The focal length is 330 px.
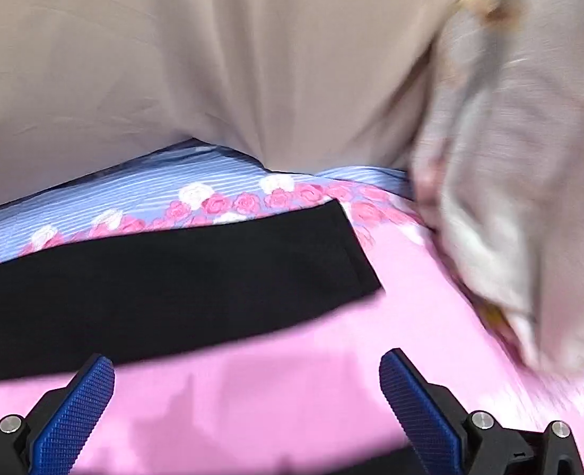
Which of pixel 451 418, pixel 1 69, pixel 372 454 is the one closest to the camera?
pixel 451 418

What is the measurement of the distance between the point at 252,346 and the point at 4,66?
35.4 centimetres

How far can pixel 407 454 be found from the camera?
163mm

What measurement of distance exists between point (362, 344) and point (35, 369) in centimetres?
25.3

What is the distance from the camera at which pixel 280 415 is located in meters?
0.183

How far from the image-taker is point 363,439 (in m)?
0.172

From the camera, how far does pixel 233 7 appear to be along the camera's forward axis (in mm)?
253

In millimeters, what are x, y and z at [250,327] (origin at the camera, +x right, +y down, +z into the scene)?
(-29, 63, 222)

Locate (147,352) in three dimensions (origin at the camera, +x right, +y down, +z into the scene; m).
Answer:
(-0.100, 0.080, 0.203)

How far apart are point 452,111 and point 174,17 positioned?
0.864 feet

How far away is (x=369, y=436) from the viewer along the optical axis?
0.174 m

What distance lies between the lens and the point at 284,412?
185 millimetres

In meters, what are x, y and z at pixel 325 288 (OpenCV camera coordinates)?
(0.026, 0.038, 0.246)

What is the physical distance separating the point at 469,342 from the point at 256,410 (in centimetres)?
17.1

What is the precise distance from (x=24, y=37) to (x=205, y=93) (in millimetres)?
206

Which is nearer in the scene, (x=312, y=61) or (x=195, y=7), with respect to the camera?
(x=195, y=7)

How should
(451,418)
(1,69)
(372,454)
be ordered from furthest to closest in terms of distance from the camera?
(1,69)
(372,454)
(451,418)

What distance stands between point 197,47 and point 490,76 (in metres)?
0.264

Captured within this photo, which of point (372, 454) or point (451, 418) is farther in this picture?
point (372, 454)

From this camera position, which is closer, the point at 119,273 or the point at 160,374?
the point at 160,374

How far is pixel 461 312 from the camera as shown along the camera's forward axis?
9.52 inches

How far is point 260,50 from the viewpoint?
29.2 cm

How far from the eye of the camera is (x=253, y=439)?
17.1 centimetres
